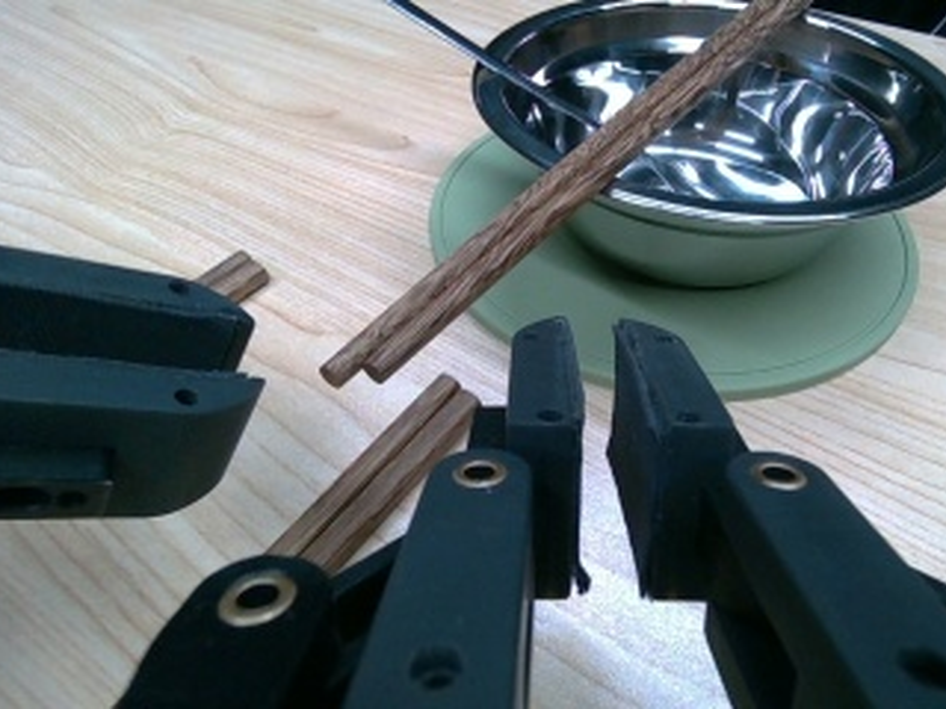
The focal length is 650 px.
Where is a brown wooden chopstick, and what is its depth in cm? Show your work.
Pixel: (382, 477)
Edges: (356, 458), (401, 501)
Apparent size = √((401 - 356)² + (501 - 458)²) = 62 px
Physical size ≈ 1.4 cm
Distance from the camera = focal length · physical size / apparent size = 650 · 1.4 / 62 = 14.7 cm
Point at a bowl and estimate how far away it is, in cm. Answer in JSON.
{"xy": [829, 137], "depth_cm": 20.4}
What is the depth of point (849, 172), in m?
0.192
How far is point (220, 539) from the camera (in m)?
0.142
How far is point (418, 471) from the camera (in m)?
0.151
